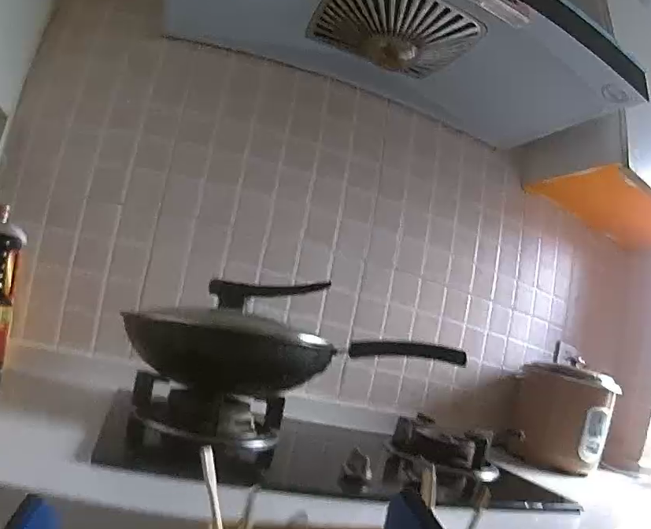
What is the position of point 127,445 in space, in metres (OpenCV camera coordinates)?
(-0.213, 0.195, 0.468)

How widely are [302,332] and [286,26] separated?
68.3 centimetres

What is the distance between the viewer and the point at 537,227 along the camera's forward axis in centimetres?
127.3

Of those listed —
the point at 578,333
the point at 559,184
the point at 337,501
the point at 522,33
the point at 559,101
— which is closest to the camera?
the point at 337,501

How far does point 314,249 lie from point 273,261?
9.4 centimetres

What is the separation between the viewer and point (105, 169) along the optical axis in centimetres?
89.3

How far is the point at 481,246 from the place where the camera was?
119.2 cm

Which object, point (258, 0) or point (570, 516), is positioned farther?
point (258, 0)

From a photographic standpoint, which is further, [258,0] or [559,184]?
[559,184]

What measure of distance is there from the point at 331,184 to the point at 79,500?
0.856m

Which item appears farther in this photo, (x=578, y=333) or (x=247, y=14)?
(x=578, y=333)

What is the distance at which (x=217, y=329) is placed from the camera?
54.8 centimetres

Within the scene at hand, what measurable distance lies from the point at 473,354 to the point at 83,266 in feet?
3.007

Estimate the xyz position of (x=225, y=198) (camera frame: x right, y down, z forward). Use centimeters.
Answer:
(-19.9, -13.7, 97.4)

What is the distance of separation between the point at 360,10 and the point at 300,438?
2.567 feet

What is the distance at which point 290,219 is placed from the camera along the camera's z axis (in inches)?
40.09

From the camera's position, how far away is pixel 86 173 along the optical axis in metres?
0.879

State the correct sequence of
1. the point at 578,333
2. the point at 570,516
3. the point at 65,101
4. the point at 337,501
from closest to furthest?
the point at 337,501 < the point at 570,516 < the point at 65,101 < the point at 578,333

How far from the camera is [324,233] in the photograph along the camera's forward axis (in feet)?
3.422

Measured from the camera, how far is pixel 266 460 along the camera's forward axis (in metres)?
0.553

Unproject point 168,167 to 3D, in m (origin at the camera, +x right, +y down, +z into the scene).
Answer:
(-0.308, -0.206, 0.938)

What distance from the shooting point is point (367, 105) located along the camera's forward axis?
1.111 meters

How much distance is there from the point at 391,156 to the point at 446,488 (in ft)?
2.478
